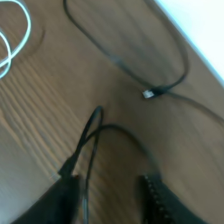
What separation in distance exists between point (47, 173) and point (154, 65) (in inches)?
9.76

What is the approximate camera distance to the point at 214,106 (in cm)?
38.0

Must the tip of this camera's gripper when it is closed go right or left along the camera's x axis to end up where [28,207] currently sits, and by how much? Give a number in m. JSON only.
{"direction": "left", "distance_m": 0.097}

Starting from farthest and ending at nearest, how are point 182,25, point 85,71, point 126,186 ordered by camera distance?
point 182,25 > point 85,71 > point 126,186

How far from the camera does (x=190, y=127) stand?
1.145ft

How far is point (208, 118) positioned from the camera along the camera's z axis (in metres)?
0.368

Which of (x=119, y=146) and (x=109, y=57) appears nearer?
(x=119, y=146)

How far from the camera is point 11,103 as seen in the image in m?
0.261

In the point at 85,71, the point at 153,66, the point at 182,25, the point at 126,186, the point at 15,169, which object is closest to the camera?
the point at 15,169

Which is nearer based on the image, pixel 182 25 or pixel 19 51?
pixel 19 51

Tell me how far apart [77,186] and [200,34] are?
343 mm

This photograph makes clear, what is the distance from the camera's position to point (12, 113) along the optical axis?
0.846 ft

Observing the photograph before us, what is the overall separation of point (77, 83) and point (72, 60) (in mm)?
38

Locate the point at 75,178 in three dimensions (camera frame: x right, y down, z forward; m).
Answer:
(-0.048, 0.087, 0.262)

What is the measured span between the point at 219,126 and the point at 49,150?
0.300 m

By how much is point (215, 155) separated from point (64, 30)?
0.327 metres

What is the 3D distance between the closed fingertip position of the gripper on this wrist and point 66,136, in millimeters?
188

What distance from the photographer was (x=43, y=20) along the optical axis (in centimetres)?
31.0

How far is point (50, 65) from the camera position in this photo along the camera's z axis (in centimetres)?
29.3

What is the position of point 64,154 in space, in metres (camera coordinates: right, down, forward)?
(-0.063, 0.056, 0.266)

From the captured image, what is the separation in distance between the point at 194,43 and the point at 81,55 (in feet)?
0.759

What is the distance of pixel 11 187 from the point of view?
0.771 ft

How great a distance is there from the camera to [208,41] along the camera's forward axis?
14.82 inches

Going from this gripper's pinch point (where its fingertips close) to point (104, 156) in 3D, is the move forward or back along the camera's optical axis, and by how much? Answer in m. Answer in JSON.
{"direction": "forward", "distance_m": 0.189}

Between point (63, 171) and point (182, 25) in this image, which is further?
point (182, 25)

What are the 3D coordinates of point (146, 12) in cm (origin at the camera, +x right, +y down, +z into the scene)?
(6.5, -19.1, 38.8)

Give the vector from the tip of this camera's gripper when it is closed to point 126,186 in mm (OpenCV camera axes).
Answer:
(22, 71, 187)
